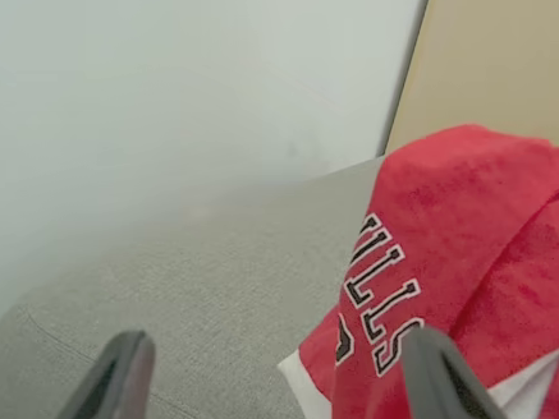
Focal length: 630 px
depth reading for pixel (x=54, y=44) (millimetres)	714
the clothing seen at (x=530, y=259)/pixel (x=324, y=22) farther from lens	pixel (x=324, y=22)
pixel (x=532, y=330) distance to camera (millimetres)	177
